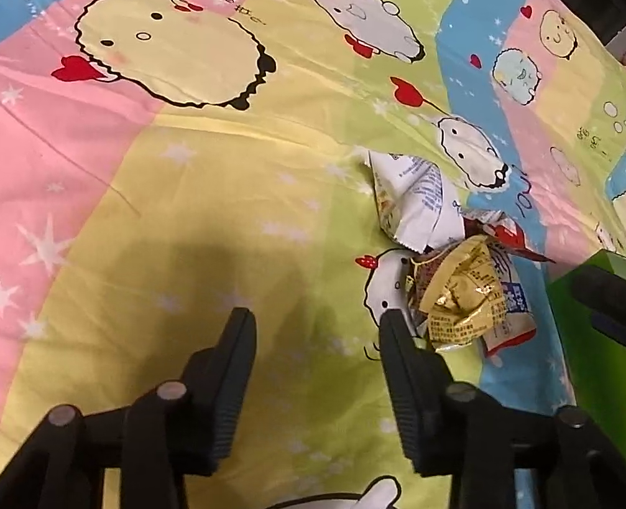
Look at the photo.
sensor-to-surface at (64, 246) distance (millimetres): 141
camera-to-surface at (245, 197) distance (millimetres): 205
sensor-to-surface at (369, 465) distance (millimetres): 160
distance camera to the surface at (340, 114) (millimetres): 279
